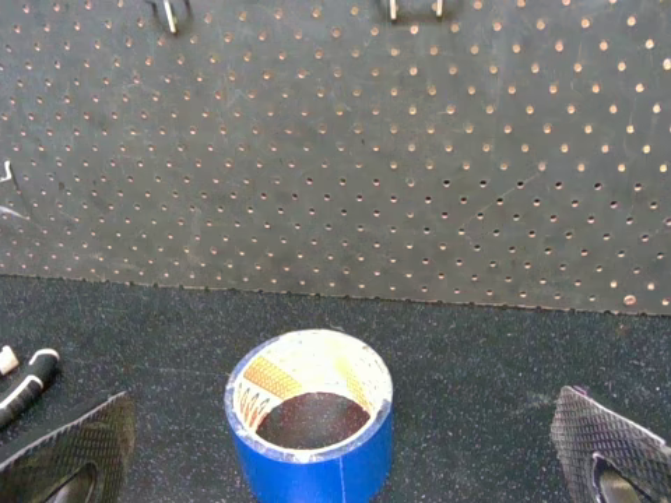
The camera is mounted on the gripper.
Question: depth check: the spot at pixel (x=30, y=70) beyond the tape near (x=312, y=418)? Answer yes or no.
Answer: Yes

